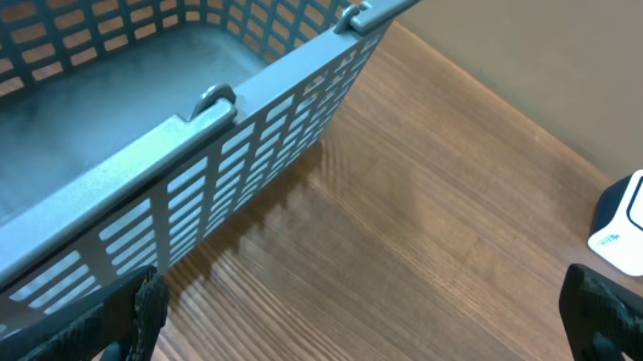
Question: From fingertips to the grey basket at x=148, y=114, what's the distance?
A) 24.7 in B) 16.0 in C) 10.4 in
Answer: B)

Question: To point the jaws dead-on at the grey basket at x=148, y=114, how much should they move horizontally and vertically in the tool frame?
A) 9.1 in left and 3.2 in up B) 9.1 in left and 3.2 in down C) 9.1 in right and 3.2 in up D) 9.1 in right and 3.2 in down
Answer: B)

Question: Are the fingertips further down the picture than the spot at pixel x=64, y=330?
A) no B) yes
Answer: A)

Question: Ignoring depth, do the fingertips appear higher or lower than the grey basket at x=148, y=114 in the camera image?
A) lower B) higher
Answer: A)

